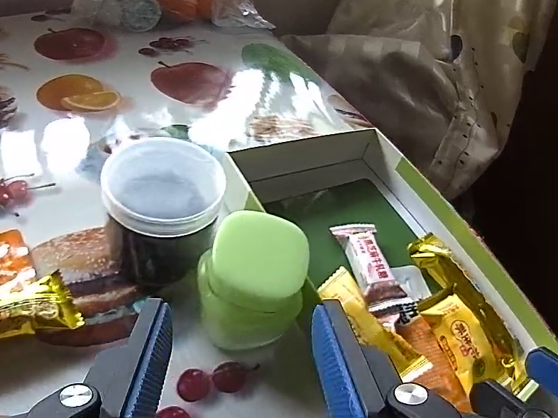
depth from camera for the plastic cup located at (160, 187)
Roughly 9.2 inches.

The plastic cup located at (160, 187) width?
Just about 2.4 inches.

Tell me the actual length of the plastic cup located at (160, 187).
Estimated 3.4 inches.

